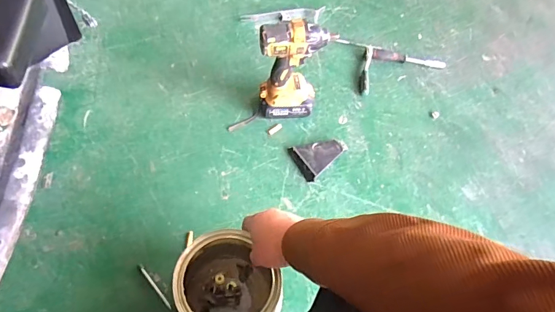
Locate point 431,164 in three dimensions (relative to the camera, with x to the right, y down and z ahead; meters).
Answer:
(0.339, 0.020, 0.909)

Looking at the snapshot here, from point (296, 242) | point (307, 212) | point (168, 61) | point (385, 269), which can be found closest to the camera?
point (385, 269)

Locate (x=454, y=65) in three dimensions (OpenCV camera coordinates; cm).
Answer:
(46.0, -23.6, 107.3)

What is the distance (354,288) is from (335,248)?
0.043 meters

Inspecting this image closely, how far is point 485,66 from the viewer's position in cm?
106.7

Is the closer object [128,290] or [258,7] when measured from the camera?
[128,290]

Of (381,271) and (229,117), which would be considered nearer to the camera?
(381,271)

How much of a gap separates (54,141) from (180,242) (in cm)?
36.0

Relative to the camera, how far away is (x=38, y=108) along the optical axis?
0.681m

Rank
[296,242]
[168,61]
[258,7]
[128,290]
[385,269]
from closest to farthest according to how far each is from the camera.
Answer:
[385,269], [296,242], [128,290], [168,61], [258,7]

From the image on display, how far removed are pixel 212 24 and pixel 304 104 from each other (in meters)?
0.358

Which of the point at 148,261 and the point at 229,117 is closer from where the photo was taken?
the point at 148,261

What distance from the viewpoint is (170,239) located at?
0.796 metres

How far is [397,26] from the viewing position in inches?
44.11

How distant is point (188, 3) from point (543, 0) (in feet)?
3.431

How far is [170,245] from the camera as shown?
0.789 metres

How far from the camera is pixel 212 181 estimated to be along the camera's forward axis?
863mm

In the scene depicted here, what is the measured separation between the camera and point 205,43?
3.417 feet

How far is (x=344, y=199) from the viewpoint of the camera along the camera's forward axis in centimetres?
86.2

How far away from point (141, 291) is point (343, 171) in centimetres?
46.8

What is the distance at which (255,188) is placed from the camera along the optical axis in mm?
858

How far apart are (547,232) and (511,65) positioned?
0.459m

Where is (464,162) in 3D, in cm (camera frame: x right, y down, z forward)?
(42.5, 1.5, 93.6)
